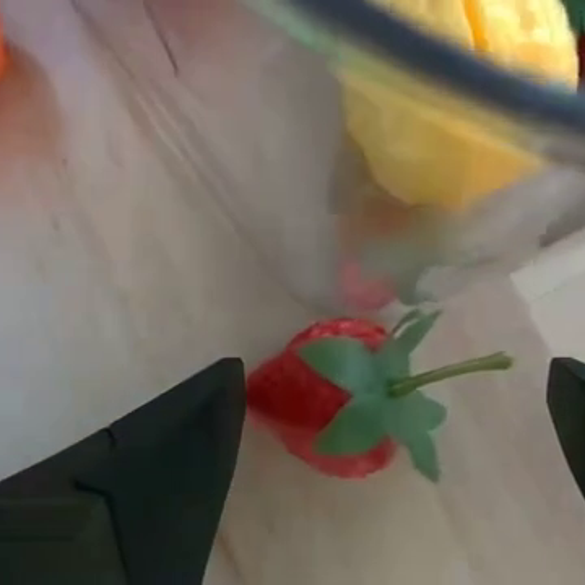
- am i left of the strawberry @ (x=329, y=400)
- No.
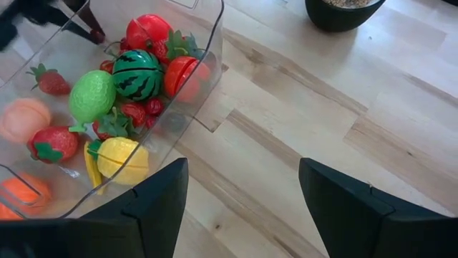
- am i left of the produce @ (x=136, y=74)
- No.
